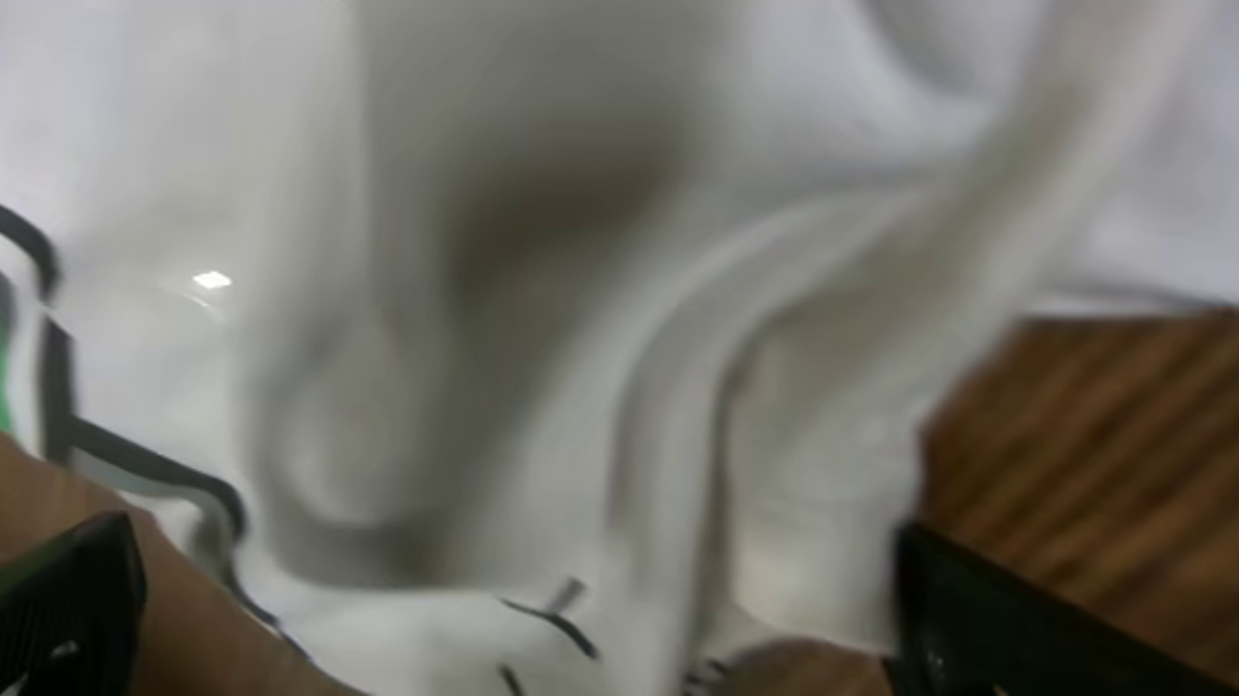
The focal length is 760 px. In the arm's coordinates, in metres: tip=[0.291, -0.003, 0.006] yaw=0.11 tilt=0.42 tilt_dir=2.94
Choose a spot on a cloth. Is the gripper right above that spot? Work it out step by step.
Cloth: at (541, 279)
Where the gripper would land: (520, 551)
Offset right in the picture ≈ 0.002 m
Offset up in the picture ≈ 0.037 m
Picture right, in the arm's axes = (cos(yaw), sin(yaw)) = (cos(0.11), sin(0.11)) = (0.994, 0.110)
Picture up, in the arm's axes = (-sin(yaw), cos(yaw)) = (-0.110, 0.994)
Move = offset right × picture right + offset up × picture up = 0.002 × (0.994, 0.110) + 0.037 × (-0.110, 0.994) = (-0.002, 0.037) m
Target = tip + move = (0.291, -0.003) + (-0.002, 0.037) = (0.289, 0.034) m
Distance to move = √((-0.002)² + 0.037²) = 0.037 m
Lined up (within 0.02 m)? 0.037 ≥ 0.02, so no
